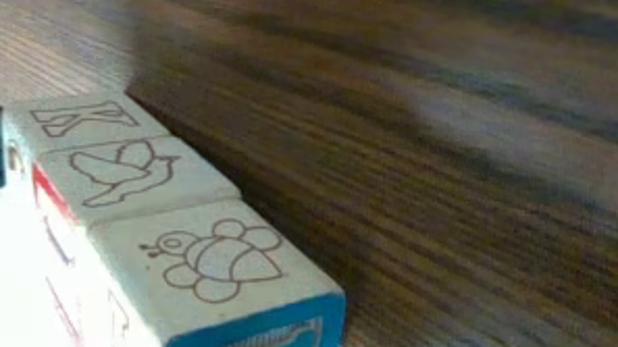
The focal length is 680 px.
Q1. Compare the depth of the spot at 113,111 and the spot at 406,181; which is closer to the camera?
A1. In this photo, of the spot at 113,111 and the spot at 406,181, the one closer to the camera is the spot at 406,181.

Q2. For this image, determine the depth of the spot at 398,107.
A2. The camera sees the spot at 398,107 at a depth of 9.6 cm.

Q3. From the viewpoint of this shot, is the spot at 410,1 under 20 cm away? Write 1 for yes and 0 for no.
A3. 1

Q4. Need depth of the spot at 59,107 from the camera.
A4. From the lens, the spot at 59,107 is about 14.7 cm away.

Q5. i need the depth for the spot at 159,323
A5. Seen from the camera, the spot at 159,323 lies at a depth of 8.6 cm.

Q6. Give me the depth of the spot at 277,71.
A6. Judging by eye, the spot at 277,71 is 11.6 cm from the camera.

